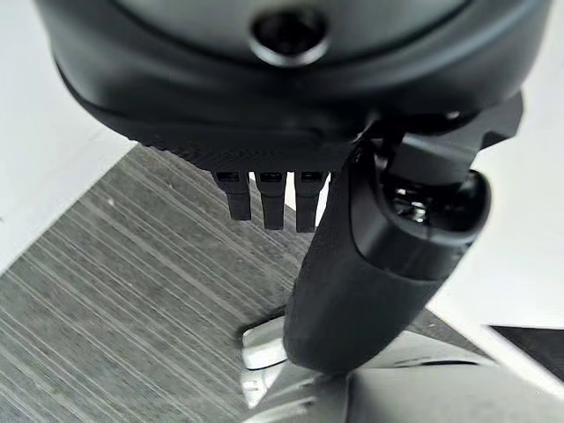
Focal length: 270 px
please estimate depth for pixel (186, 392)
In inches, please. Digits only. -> 21.6
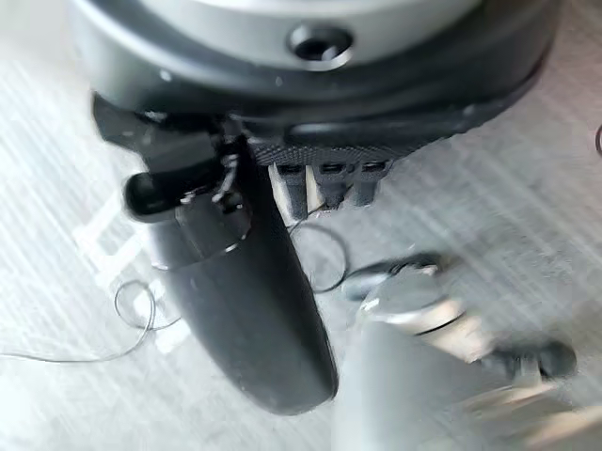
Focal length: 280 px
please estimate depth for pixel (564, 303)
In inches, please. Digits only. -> 21.6
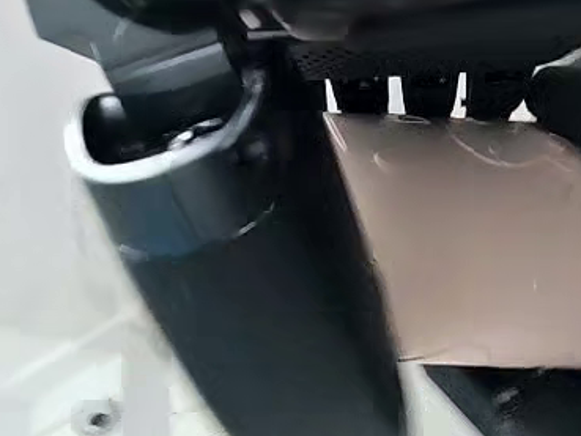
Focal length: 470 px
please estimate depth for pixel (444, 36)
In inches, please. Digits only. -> 2.5
